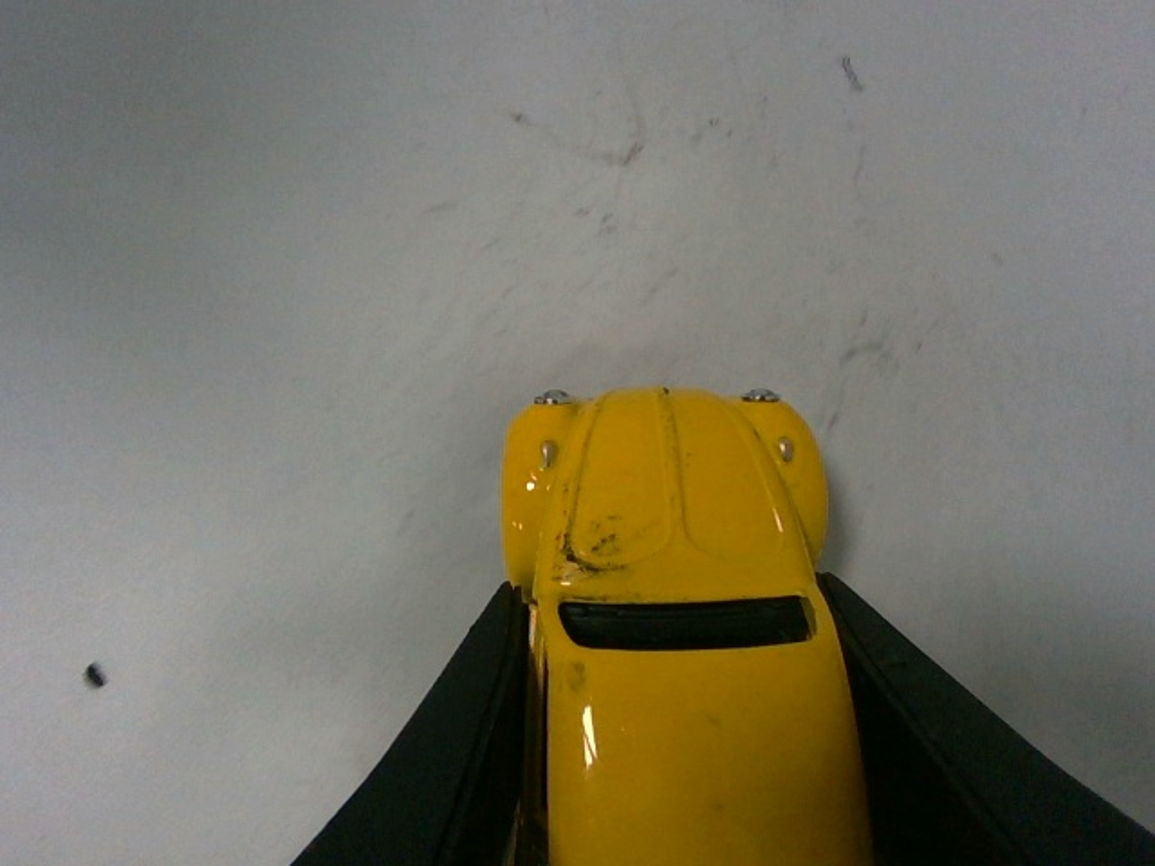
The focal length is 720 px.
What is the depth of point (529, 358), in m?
0.127
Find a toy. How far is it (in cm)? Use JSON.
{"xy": [672, 616], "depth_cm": 8.4}
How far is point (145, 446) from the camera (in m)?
0.116
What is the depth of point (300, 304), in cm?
12.6
